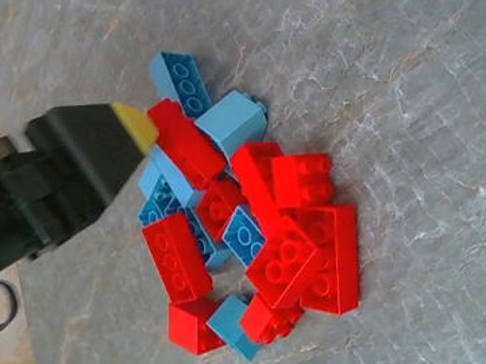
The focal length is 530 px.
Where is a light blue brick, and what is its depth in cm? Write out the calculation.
Position in the image: (176, 74)
Opposite edges: (160, 94), (200, 75)
Span in the image = sqrt((200 - 160)**2 + (94 - 75)**2) = 44 px
Actual span ~ 3.7 cm
Distance = focal length * actual span / span in the image = 530 * 3.7 / 44 = 44.6 cm
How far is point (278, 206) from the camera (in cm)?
32.8
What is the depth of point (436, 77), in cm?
28.1
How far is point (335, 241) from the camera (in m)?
0.309
